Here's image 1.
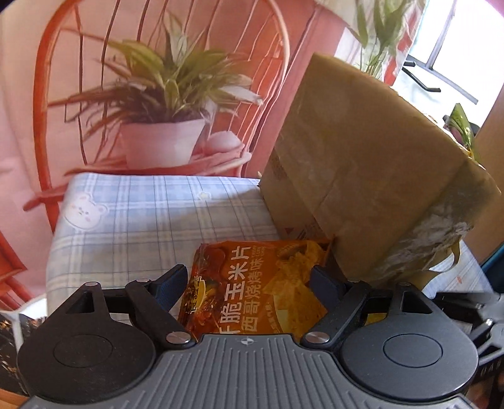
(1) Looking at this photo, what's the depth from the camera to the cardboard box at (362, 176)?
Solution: Maybe 16.9 centimeters.
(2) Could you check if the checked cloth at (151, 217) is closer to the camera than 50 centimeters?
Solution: yes
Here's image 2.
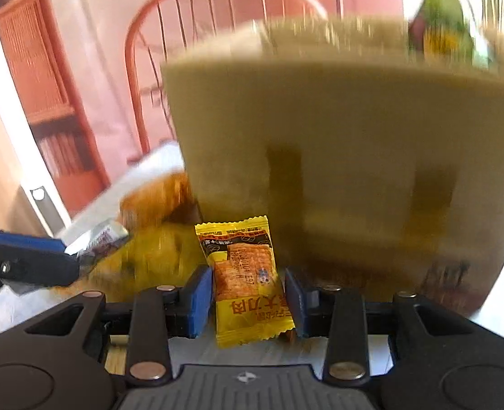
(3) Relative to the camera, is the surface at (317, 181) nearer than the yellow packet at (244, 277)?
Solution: no
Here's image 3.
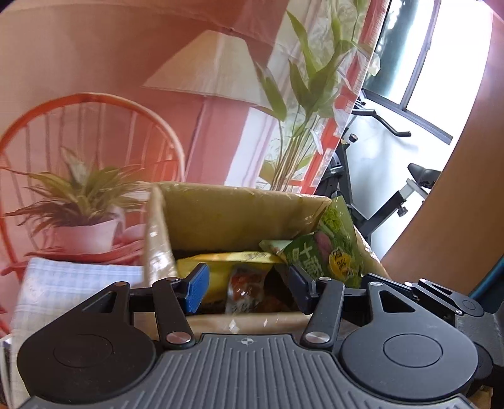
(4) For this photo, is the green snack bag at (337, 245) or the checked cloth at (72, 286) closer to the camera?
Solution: Looks like the green snack bag.
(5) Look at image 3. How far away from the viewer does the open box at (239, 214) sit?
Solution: Maybe 34.7 centimeters.
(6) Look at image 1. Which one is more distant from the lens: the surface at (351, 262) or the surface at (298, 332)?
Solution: I think the surface at (351, 262).
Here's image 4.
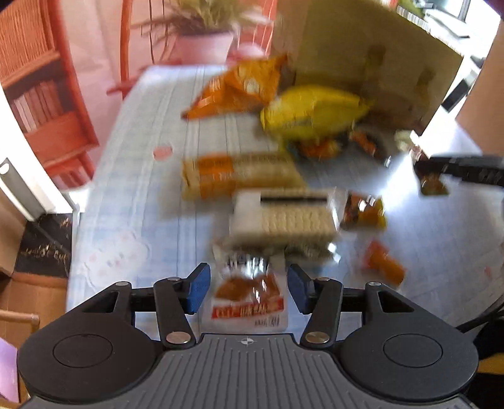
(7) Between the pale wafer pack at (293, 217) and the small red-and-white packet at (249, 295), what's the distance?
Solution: Estimated: 7.2 centimeters.
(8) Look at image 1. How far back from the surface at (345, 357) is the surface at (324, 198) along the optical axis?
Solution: 16.1 centimeters farther.
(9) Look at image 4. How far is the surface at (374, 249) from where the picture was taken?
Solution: 20.8 centimeters.
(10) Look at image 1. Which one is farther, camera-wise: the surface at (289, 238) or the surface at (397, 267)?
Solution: Farther: the surface at (289, 238)
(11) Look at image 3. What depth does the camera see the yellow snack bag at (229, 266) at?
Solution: Close to 29.2 centimeters.
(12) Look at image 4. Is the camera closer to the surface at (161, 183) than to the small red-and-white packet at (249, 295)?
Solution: no
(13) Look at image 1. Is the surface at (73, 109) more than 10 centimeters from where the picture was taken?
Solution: yes
